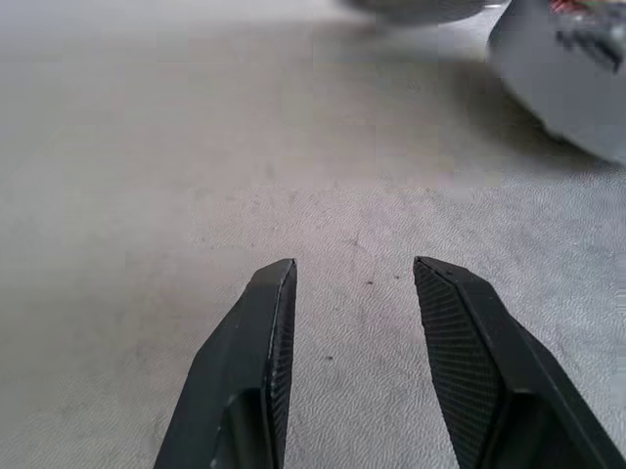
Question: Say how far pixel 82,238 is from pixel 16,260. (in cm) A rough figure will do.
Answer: 2 cm

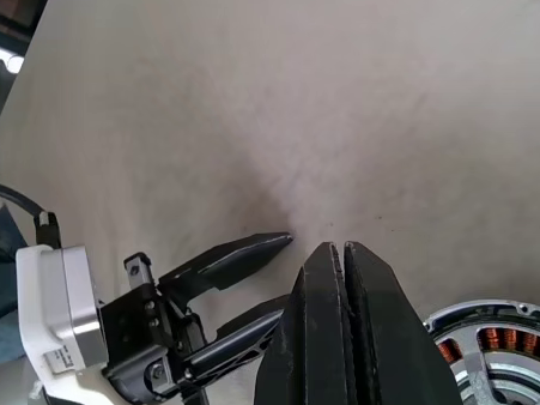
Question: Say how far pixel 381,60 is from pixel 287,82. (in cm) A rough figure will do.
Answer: 6 cm

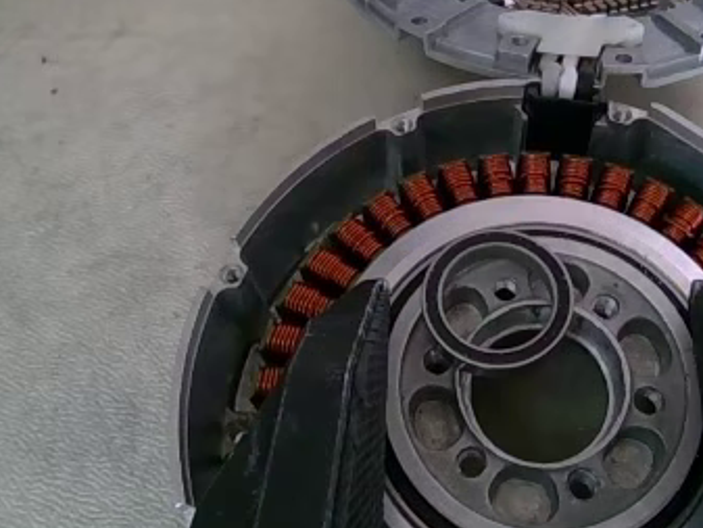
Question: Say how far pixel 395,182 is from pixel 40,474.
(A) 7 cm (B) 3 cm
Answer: (A)

